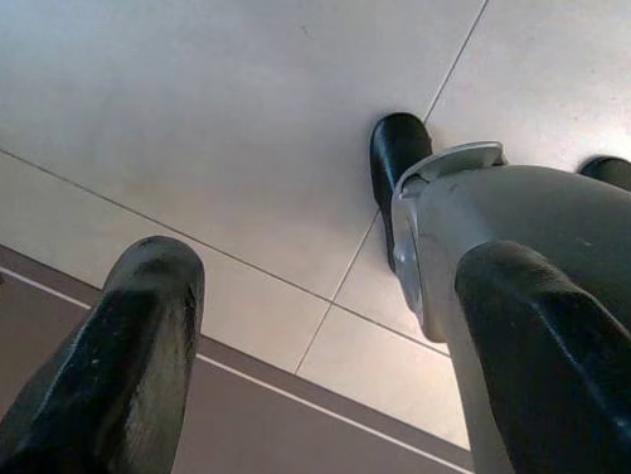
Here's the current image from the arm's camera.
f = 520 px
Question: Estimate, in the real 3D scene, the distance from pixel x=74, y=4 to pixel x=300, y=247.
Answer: 37.0 centimeters

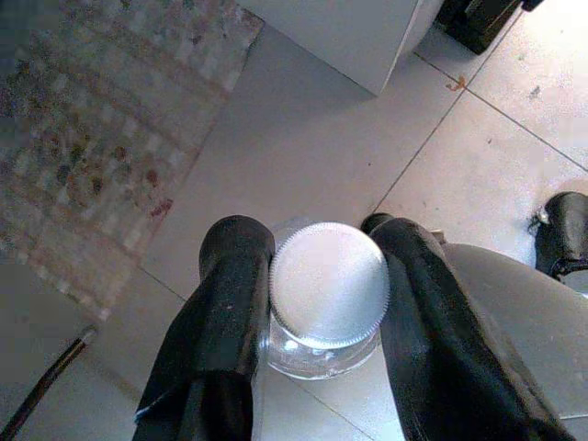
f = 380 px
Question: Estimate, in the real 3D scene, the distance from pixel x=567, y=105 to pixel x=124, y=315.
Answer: 85.3 centimeters

